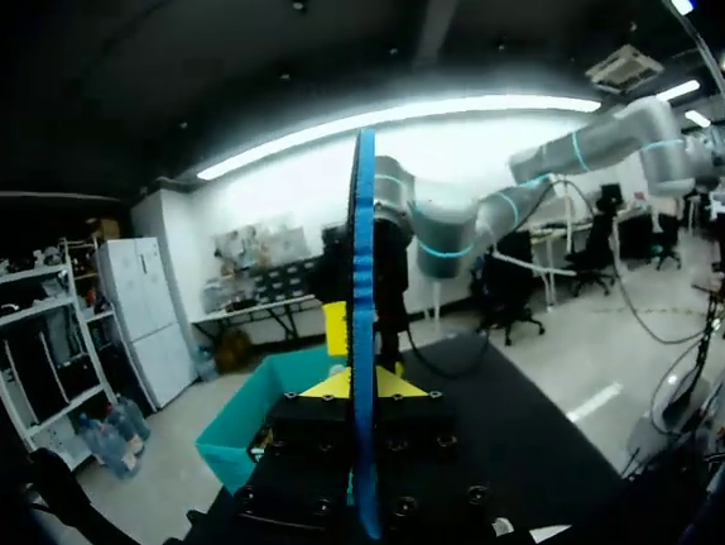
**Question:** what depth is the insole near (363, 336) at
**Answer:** 9.1 cm

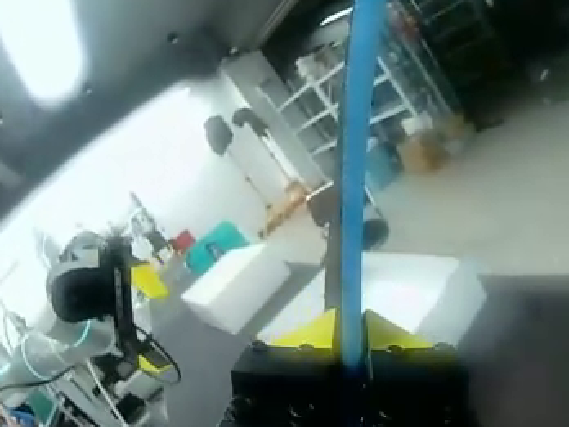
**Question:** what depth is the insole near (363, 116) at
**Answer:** 8.7 cm

